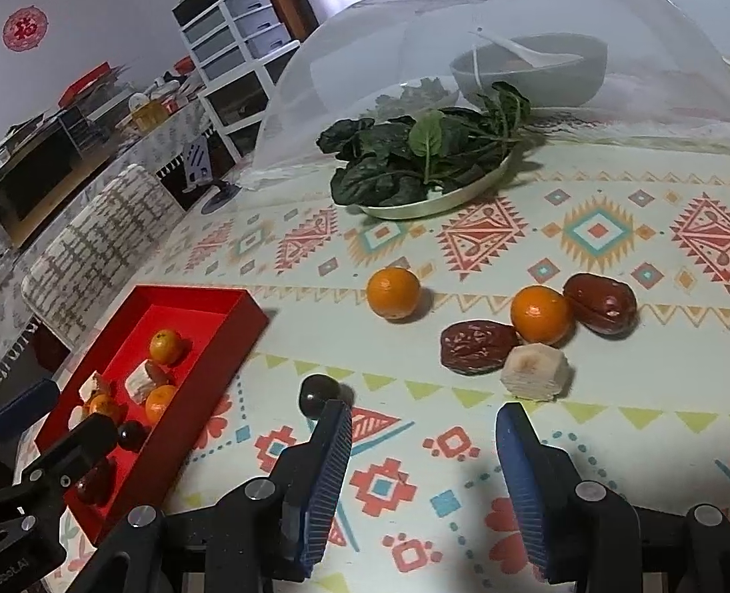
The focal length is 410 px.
camera range to point (492, 332): 21.1 cm
nearer of point (634, 14) and point (726, 69): Point (726, 69)
point (447, 120) range from camera: 32.3 cm
range to point (217, 88): 144.8 cm
